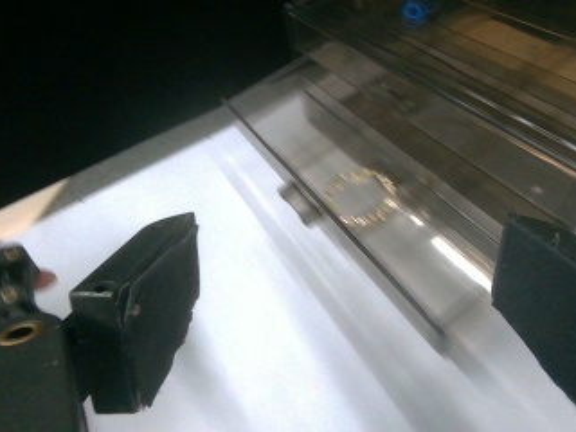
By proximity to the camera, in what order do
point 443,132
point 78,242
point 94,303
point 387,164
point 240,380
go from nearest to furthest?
point 94,303 → point 443,132 → point 240,380 → point 387,164 → point 78,242

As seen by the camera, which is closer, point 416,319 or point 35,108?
point 416,319

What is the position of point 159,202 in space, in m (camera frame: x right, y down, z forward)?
(-0.107, -0.011, 0.333)

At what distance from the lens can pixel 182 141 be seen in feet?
3.942

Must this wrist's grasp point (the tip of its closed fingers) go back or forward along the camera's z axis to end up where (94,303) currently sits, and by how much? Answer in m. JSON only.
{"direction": "back", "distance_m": 0.047}

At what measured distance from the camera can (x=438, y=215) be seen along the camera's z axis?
0.830 ft

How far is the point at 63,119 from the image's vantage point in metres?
0.987

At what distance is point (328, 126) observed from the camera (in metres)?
0.326

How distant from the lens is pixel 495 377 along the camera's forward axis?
0.201m

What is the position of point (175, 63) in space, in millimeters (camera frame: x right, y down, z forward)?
(-277, -377, 981)

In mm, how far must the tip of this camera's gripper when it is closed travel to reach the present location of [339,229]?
102

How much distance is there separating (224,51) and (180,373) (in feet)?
3.033

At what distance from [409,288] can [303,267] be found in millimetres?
71

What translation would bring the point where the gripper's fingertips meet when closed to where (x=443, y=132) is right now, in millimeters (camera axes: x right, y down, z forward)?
(70, -52, 95)

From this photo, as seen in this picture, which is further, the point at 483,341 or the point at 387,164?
the point at 387,164

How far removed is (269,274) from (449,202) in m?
0.126

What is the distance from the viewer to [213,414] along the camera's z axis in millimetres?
219

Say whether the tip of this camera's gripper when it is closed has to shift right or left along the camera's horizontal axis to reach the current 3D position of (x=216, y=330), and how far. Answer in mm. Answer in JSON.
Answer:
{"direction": "left", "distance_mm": 59}

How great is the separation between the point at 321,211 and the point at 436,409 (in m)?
0.121

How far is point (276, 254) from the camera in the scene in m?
0.277

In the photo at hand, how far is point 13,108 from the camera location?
928 mm

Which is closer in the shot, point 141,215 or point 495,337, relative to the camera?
point 495,337

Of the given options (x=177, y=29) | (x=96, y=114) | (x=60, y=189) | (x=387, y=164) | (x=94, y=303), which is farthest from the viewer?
(x=60, y=189)

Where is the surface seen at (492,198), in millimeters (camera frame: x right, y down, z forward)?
(107, -9, 199)

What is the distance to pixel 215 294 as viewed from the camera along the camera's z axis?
267mm

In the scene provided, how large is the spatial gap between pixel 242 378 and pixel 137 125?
0.977 meters

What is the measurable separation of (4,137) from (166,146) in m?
0.389
